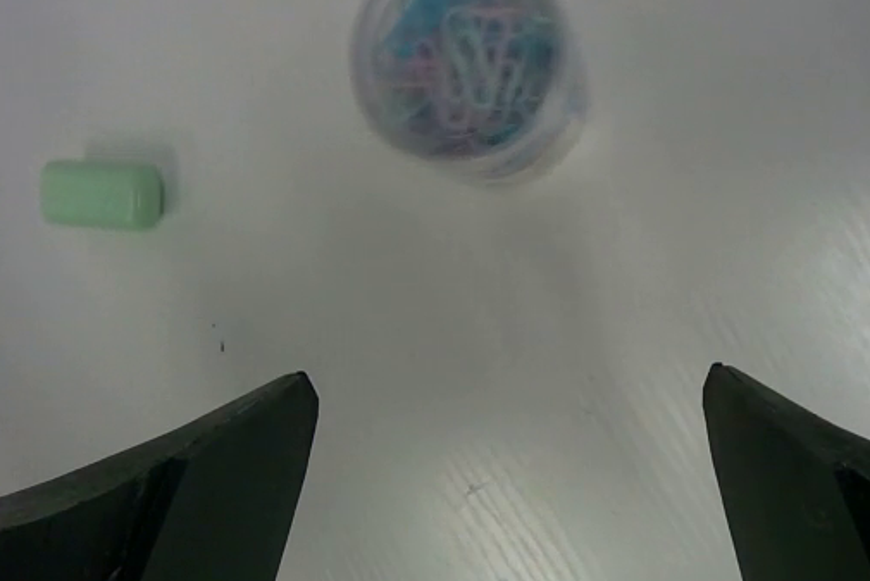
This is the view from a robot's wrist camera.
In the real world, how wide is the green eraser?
around 0.9 in
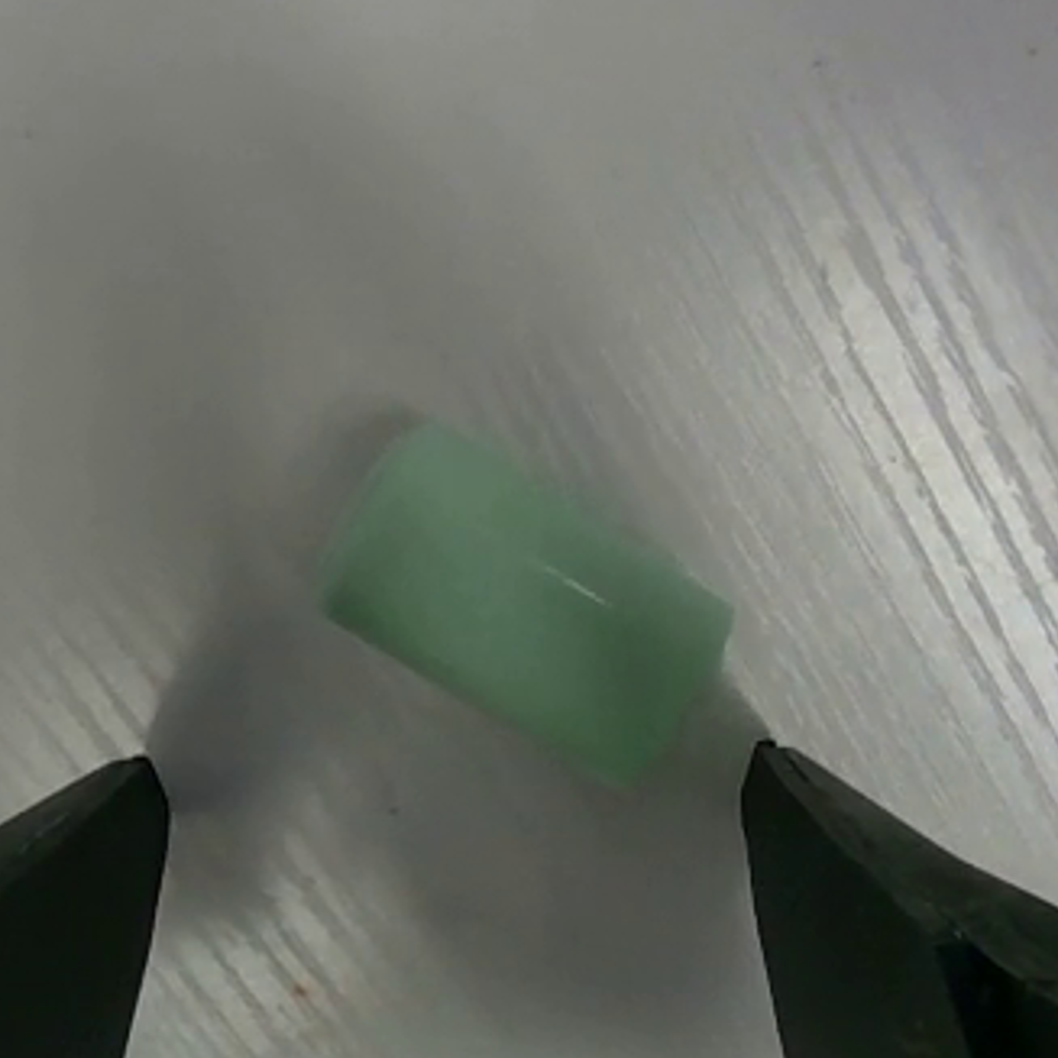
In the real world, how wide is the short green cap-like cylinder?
around 0.9 in
